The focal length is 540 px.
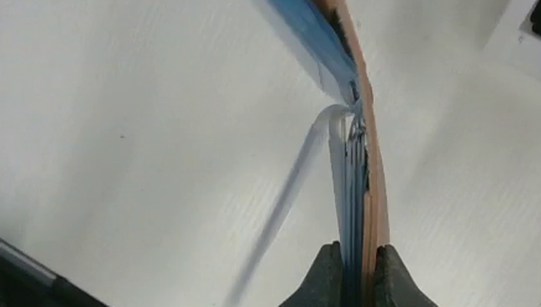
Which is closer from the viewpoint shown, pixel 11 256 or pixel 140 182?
pixel 140 182

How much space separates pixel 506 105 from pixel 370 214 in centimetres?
23.2

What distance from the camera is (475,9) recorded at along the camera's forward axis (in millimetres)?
313

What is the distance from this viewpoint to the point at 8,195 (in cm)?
43.9

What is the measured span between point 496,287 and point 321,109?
0.162 m

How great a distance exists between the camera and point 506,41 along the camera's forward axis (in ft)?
0.886

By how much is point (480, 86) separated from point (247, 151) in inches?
6.22

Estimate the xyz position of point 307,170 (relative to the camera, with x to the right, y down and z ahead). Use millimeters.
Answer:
(25, 12, 358)

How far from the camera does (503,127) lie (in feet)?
1.026

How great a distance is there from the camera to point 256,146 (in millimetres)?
368

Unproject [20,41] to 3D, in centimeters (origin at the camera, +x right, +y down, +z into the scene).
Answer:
(-17.2, -7.7, 41.9)

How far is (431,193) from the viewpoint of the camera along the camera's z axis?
0.331m

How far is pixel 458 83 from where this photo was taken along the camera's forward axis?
0.320 meters

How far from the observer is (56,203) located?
0.425 meters

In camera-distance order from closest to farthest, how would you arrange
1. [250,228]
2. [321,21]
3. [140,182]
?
[321,21]
[250,228]
[140,182]

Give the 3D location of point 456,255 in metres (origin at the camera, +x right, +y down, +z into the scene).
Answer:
(0.120, 0.066, 0.329)

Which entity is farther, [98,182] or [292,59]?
[98,182]

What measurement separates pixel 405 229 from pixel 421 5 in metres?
0.140

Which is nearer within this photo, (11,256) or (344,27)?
(344,27)

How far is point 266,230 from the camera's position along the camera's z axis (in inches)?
14.65

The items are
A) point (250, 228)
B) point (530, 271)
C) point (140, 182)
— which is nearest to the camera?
point (530, 271)

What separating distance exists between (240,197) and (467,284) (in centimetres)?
16.4

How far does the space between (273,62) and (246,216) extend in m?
0.105
